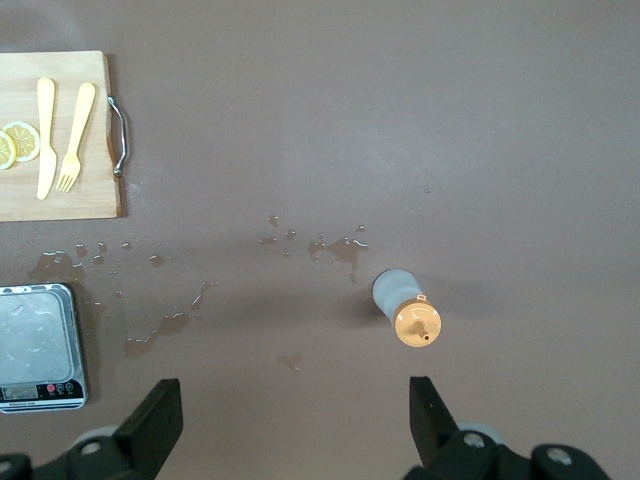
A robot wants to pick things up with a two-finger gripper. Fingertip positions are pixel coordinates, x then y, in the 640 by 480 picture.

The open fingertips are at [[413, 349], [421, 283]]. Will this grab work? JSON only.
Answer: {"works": true}

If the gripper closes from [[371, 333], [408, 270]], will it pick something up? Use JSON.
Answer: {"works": false, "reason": "slips"}

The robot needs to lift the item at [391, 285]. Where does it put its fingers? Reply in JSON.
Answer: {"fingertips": [[386, 331], [437, 298]]}

